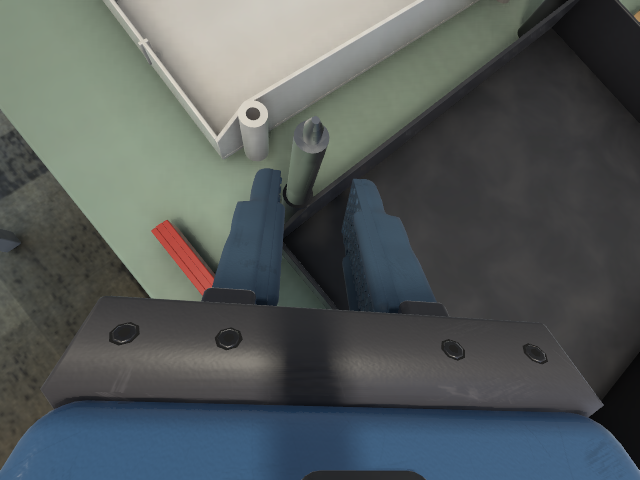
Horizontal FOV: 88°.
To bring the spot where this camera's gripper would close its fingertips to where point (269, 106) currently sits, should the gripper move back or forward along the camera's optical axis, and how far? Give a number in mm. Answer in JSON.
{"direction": "forward", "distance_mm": 70}

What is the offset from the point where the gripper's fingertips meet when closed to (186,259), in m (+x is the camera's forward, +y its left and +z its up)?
(0.054, 0.080, -0.030)

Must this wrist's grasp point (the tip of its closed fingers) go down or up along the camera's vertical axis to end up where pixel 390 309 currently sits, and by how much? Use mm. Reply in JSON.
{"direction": "down", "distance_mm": 36}

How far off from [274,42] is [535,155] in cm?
23.5

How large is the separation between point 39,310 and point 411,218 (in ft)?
3.597

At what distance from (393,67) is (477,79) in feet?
0.229

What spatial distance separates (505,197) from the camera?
26.9 centimetres

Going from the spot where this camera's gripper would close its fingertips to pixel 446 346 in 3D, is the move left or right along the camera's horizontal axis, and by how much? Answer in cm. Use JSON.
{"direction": "right", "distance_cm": 2.8}

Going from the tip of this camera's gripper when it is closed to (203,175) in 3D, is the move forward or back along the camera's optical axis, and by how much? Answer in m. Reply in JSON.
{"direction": "forward", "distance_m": 0.089}

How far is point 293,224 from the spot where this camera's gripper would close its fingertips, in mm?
63

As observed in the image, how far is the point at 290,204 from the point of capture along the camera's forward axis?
195mm

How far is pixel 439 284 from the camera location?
0.248 m

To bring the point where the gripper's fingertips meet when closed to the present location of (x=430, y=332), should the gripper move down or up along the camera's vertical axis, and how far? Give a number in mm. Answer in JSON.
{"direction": "down", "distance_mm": 37}

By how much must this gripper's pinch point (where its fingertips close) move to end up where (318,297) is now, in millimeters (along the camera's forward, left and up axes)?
(77, -2, -57)

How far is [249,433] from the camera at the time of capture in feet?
0.155

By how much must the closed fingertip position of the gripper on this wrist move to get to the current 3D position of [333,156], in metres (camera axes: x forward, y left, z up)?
(0.106, -0.014, 0.047)

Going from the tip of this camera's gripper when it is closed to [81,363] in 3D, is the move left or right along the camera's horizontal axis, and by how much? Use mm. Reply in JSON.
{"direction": "left", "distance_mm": 35}

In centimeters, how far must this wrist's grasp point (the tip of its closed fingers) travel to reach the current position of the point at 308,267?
9.2

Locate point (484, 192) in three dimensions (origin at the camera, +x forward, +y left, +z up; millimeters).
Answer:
(267, -132, 38)

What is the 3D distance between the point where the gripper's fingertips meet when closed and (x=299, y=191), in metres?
0.022
